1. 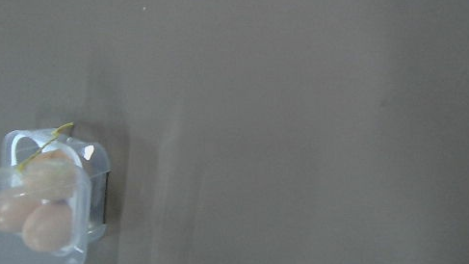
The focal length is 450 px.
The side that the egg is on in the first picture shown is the left.
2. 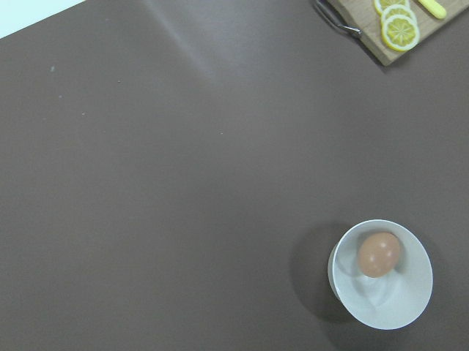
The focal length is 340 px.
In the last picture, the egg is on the right.
